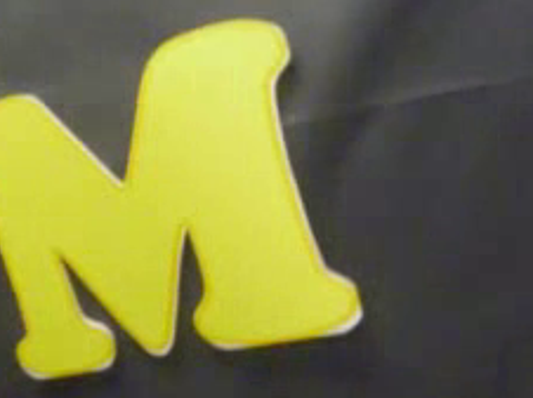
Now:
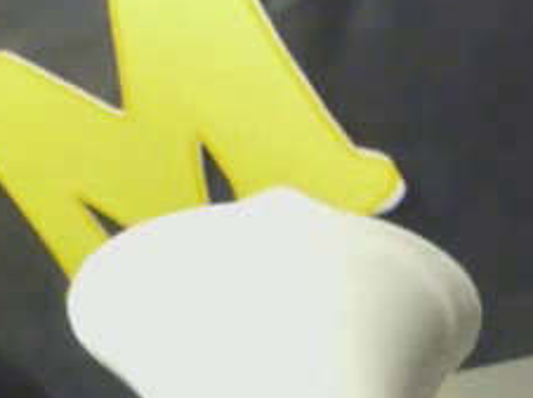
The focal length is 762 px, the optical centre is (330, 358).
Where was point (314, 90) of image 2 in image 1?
[304, 208]
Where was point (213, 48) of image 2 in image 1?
[223, 146]
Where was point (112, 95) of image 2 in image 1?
[117, 165]
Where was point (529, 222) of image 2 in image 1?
[468, 374]
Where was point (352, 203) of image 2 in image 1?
[306, 317]
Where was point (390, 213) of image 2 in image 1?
[345, 338]
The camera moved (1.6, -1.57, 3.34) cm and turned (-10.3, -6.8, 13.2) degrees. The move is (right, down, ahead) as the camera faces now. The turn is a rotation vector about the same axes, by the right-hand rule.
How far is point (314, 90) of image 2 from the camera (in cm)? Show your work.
In image 1: (304, 208)
Lens distortion: too large to triangulate
Estimated depth ≈ 58.9 cm
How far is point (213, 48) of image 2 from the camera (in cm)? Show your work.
In image 1: (223, 146)
Lens distortion: too large to triangulate
Estimated depth ≈ 57.2 cm
